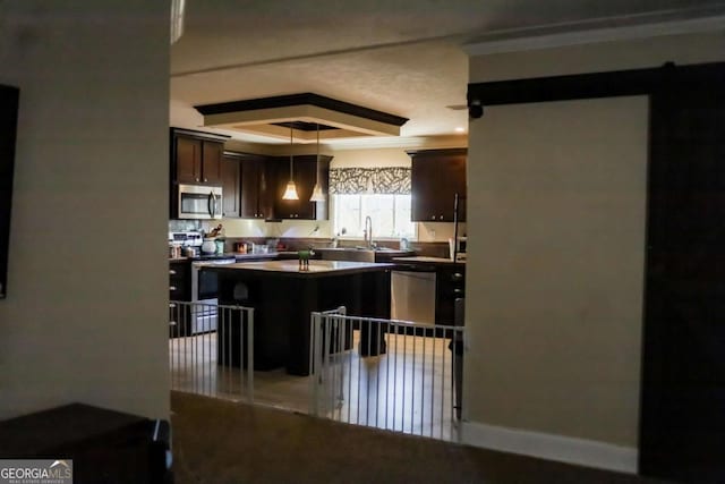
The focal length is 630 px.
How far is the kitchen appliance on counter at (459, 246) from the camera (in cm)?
816.4
